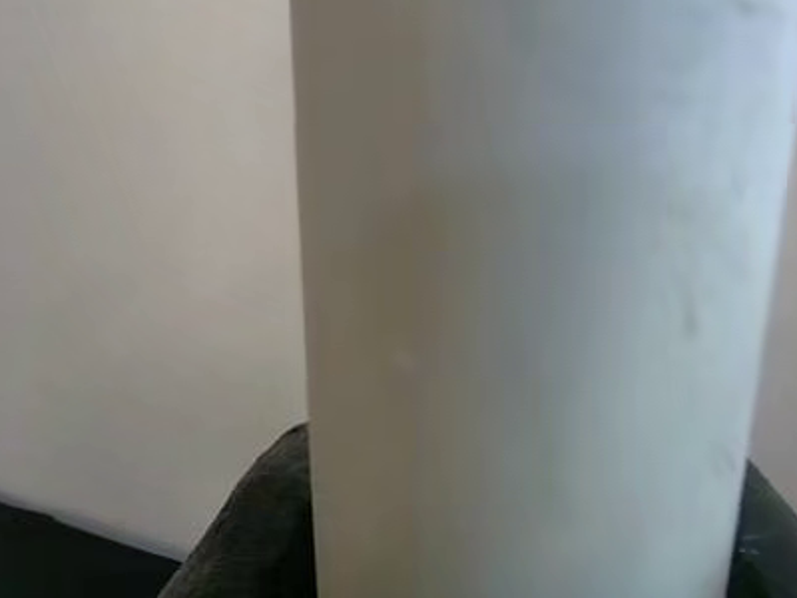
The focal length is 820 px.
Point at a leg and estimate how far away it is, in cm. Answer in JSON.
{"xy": [554, 329], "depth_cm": 5.3}
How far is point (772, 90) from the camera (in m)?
0.06
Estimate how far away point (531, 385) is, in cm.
5.3
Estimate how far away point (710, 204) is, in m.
0.05
